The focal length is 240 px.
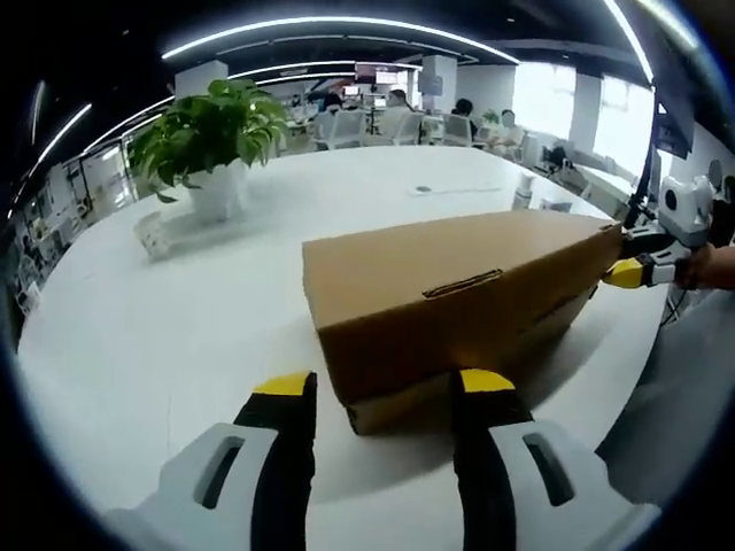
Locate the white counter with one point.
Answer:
(138, 333)

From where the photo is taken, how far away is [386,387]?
109 mm

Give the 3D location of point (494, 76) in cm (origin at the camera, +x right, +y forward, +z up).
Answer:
(292.9, 415.7, 479.1)

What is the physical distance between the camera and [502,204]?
1.761 feet

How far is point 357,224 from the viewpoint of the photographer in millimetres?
432

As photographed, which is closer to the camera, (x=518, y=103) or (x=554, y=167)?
(x=554, y=167)

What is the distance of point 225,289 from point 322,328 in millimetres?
280

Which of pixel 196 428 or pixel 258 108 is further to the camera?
pixel 258 108

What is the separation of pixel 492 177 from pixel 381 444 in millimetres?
823

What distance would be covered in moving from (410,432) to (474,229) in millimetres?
172

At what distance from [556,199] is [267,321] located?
0.871 metres

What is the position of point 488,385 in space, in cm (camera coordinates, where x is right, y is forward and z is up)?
(4.7, 8.7, -4.9)

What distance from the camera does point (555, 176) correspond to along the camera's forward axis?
3671 mm

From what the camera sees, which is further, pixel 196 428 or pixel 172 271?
pixel 172 271

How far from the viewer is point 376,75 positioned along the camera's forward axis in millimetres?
2723

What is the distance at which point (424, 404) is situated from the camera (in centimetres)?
17.9

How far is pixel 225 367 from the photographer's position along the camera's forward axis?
20.3 centimetres

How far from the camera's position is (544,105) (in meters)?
3.443

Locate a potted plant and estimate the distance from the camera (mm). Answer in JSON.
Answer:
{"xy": [213, 144], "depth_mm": 330}

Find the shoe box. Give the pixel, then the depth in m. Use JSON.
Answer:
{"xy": [454, 299], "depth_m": 0.096}
